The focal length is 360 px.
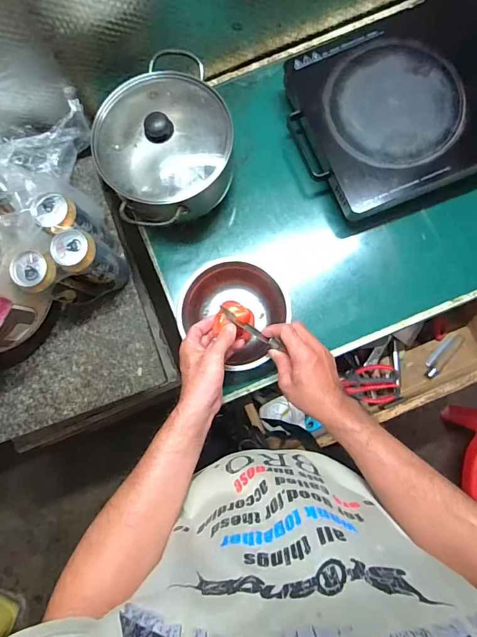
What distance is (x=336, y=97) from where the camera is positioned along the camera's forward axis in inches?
25.05

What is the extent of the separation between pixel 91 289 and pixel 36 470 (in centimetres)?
116.1

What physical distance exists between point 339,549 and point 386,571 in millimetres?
34

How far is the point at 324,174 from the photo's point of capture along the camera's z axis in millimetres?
646

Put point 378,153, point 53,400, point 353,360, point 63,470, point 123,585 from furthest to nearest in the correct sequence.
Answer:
1. point 63,470
2. point 353,360
3. point 53,400
4. point 378,153
5. point 123,585

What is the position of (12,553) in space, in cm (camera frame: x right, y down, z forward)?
(-83.9, 87.1, 135.7)

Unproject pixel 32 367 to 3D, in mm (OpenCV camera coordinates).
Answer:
(-383, 91, 679)

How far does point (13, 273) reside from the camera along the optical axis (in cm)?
52.2

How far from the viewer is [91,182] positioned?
719 millimetres

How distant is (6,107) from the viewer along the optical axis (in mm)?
622

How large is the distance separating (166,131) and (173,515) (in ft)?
1.718

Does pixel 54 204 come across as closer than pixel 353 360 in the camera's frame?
Yes

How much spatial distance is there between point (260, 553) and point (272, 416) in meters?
0.415

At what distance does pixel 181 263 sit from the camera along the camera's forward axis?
2.200 feet

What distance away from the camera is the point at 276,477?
37.9 centimetres

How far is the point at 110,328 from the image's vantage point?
682 mm

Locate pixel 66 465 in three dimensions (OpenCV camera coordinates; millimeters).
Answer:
(-681, 582, 1448)

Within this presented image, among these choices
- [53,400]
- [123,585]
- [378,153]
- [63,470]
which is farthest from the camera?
[63,470]

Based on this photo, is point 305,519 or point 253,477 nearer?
point 305,519

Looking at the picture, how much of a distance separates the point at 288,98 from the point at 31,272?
0.548 meters

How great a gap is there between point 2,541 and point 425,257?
184.0 cm

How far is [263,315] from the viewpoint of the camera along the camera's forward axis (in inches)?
25.43

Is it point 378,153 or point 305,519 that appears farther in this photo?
point 378,153
